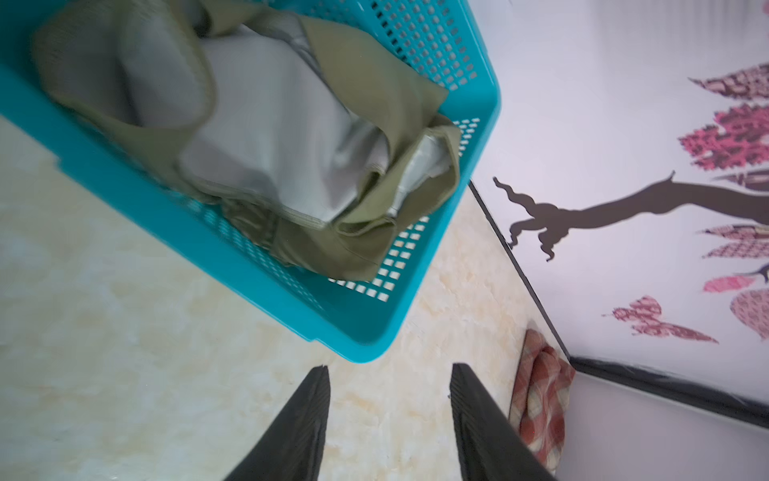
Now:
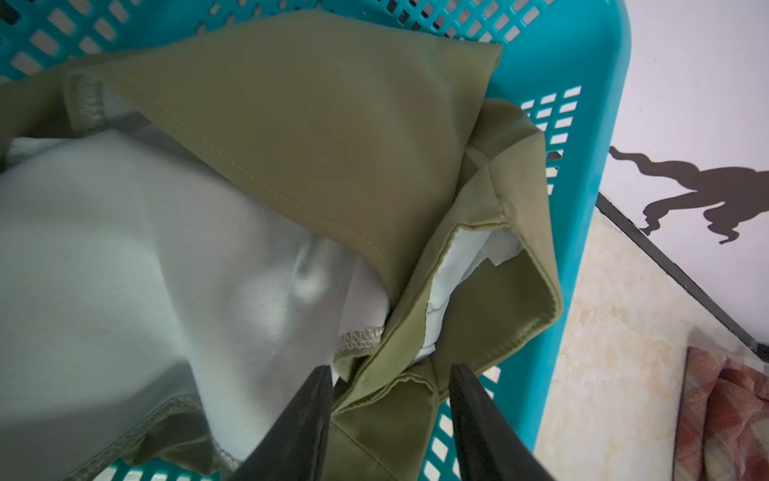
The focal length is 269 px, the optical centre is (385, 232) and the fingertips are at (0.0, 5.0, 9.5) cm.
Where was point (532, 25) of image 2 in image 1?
[463, 86]
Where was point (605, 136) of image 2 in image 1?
[481, 144]
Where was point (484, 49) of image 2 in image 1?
[440, 89]
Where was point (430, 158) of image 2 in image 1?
[408, 121]
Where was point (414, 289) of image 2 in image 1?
[402, 159]
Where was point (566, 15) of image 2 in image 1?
[477, 87]
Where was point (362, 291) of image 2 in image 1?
[380, 150]
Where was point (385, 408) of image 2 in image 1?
[365, 237]
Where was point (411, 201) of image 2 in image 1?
[398, 132]
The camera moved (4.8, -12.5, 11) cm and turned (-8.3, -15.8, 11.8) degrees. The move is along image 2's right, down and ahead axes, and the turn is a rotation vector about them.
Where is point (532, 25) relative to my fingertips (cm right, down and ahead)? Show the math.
Same point in image 1: (463, 86)
Lens distortion: small, but non-square pixels can throw off triangulation
Estimated depth ≈ 17.0 cm
Right of the camera ≈ 9.3 cm
Down from the camera ≈ -12.3 cm
From the fingertips = (right, down, depth) - fingertips = (9.3, -12.3, 17.0) - (0.0, 5.0, 9.5) = (9.3, -17.3, 7.5) cm
Between the fingers? no
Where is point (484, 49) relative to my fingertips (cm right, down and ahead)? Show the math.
Same point in image 1: (440, 89)
Lens distortion: small, but non-square pixels can throw off triangulation
Estimated depth ≈ 17.2 cm
Right of the camera ≈ 6.4 cm
Down from the camera ≈ -11.0 cm
From the fingertips = (right, down, depth) - fingertips = (6.4, -11.0, 17.2) - (0.0, 5.0, 9.5) = (6.4, -16.0, 7.7) cm
Between the fingers? no
